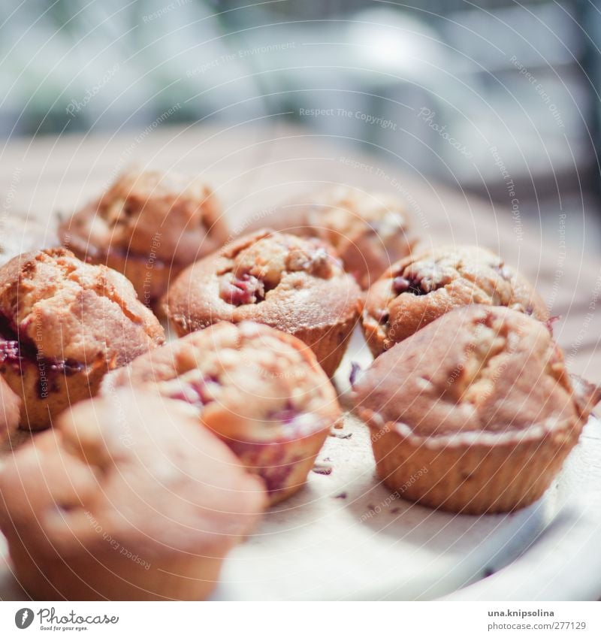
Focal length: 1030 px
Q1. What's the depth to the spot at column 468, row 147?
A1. 0.361 m.

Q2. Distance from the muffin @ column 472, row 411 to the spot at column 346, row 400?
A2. 0.044 m.

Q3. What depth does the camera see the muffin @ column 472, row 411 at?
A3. 0.319 m.

